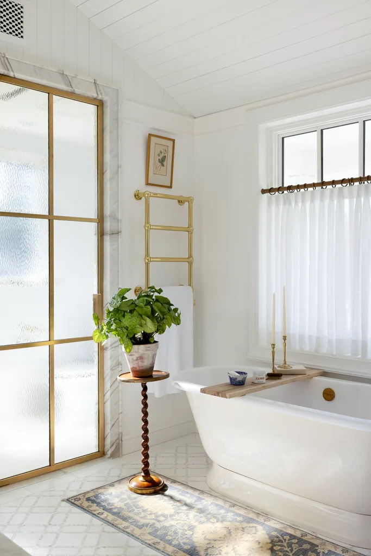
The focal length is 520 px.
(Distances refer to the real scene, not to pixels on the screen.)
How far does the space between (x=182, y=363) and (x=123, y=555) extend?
1630mm

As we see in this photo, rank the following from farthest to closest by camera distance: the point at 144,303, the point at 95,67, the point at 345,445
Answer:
the point at 95,67 > the point at 144,303 > the point at 345,445

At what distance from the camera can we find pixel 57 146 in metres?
3.25

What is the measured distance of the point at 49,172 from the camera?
3217 mm

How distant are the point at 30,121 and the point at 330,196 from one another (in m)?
1.88

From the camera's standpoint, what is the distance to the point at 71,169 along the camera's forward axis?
3.33 meters

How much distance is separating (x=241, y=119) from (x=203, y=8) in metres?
0.92

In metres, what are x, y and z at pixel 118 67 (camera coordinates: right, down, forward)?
(-0.45, -1.42, 3.52)

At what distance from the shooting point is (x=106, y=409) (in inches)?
138

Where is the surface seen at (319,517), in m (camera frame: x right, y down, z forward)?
(0.64, 1.14, 2.48)

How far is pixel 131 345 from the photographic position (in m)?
2.81

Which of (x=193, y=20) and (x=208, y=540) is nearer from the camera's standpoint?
(x=208, y=540)

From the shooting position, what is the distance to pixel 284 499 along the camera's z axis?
262 centimetres

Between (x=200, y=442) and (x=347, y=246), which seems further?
(x=200, y=442)

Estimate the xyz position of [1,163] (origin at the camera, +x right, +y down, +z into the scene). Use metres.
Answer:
(-1.05, -0.65, 2.98)

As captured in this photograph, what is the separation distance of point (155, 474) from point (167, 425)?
723mm

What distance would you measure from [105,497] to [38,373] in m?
0.83

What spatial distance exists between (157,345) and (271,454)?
85 centimetres

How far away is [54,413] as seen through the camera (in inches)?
128

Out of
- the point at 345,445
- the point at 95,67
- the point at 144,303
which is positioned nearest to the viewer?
the point at 345,445

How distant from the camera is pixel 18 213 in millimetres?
3059

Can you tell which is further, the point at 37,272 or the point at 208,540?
the point at 37,272

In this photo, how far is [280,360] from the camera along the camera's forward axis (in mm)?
3516
